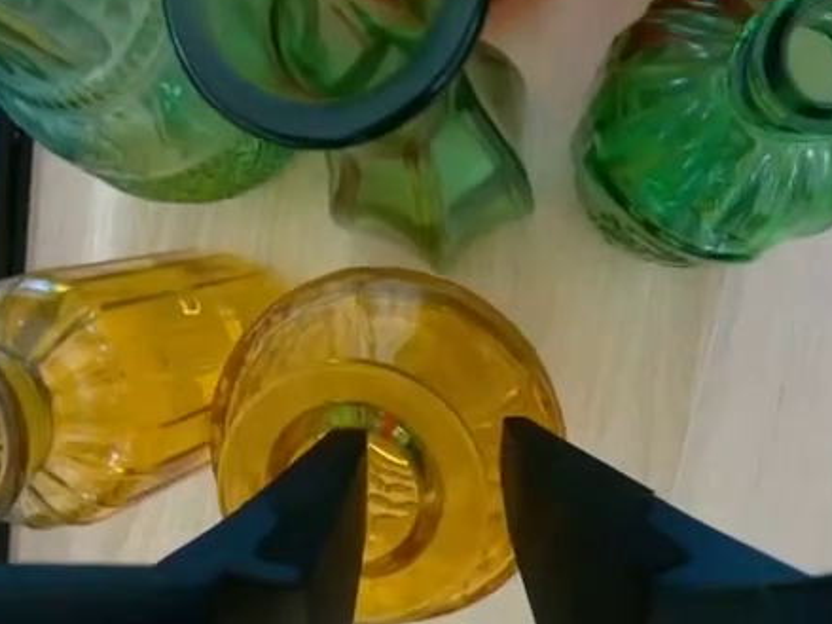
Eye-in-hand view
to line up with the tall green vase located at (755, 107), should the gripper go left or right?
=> Right.
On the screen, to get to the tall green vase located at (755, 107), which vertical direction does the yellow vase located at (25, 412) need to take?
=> Up.
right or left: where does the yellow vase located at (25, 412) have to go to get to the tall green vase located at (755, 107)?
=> Right.
